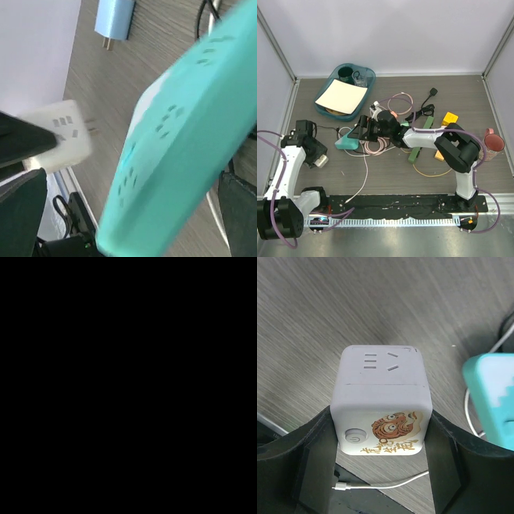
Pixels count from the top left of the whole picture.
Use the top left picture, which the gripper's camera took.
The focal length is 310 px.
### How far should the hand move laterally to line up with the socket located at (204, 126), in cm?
Right 3.1 cm

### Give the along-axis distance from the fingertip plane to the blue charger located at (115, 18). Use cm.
22.0 cm

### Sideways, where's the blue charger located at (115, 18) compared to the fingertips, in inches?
Left 0.7 in

